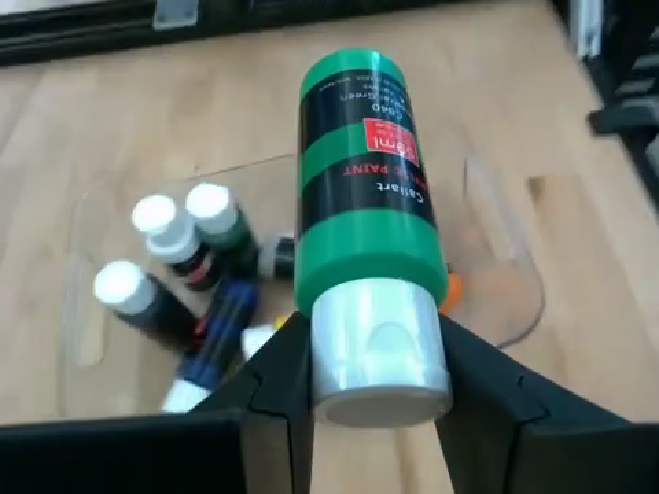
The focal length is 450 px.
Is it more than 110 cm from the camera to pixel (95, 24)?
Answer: No
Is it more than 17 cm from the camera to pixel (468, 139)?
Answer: Yes
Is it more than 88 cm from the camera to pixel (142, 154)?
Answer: No
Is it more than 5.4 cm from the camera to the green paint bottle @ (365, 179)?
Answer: Yes
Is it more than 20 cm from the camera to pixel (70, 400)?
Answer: Yes
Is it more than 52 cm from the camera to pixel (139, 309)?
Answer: No
